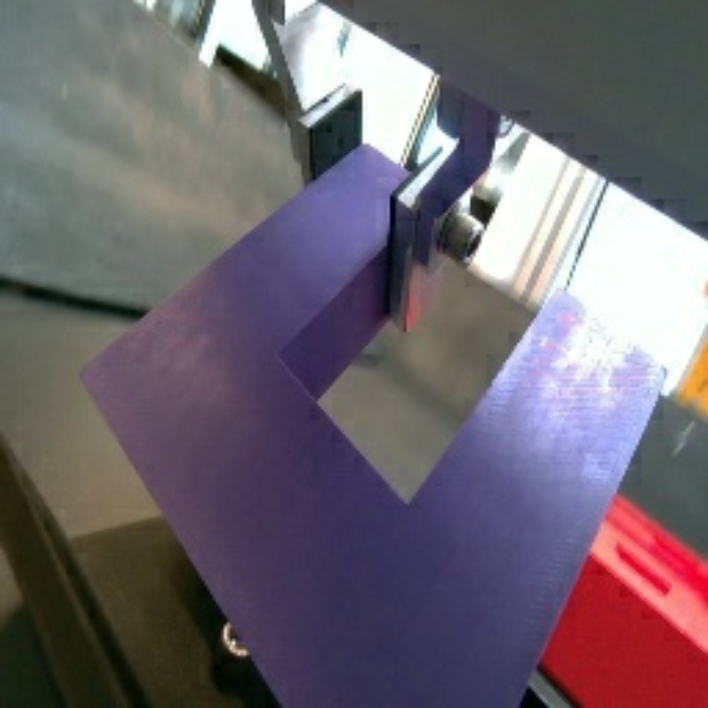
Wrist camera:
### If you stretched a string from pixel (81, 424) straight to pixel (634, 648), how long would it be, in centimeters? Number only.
25.4

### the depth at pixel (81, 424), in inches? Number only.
6.9

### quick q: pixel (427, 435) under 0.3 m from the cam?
no

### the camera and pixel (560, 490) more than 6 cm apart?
yes

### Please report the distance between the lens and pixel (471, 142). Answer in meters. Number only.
0.111

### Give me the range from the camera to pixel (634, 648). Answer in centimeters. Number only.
19.5

